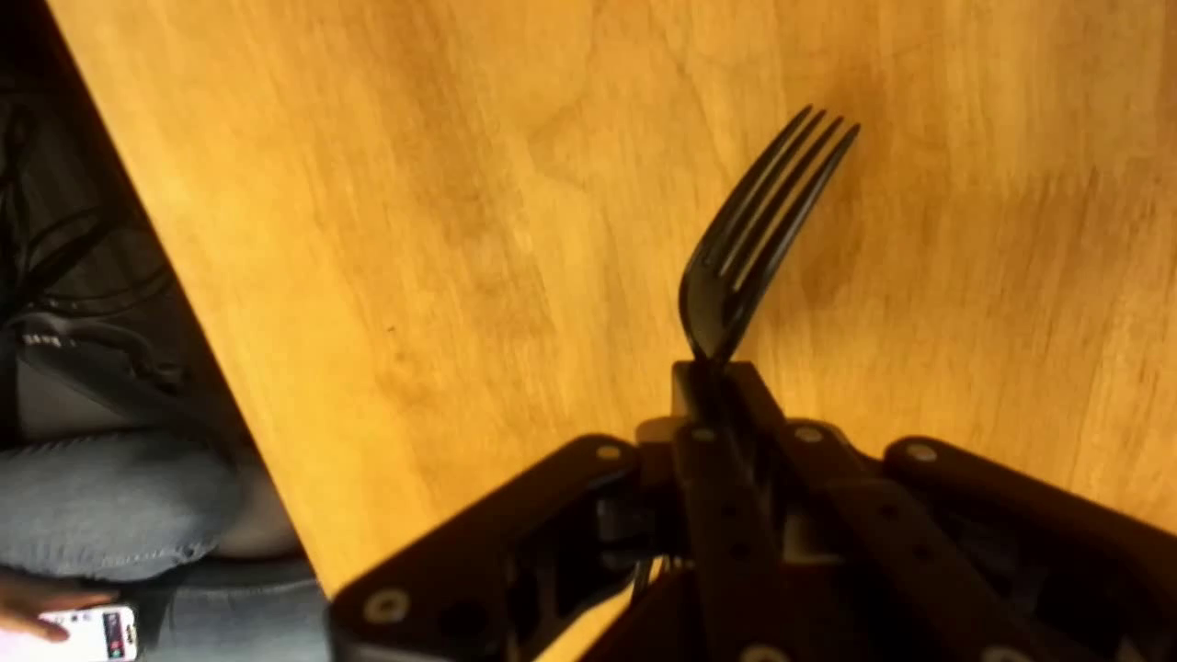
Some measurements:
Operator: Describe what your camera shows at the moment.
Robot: A black gripper is holding a black fork over a wooden surface with a warm, yellowish-brown grain. Past the surface's edge on the left, someone in ripped jeans is partly visible, with a hand at a lit phone. Some dark cables or straps are also in the shadows on that side.
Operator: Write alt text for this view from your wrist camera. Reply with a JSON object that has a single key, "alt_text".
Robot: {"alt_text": "A black robotic gripper holds a black fork above a wooden surface, with a person in ripped jeans partly visible at the left."}
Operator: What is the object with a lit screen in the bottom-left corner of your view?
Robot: a phone
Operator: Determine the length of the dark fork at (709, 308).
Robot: 6.6 cm
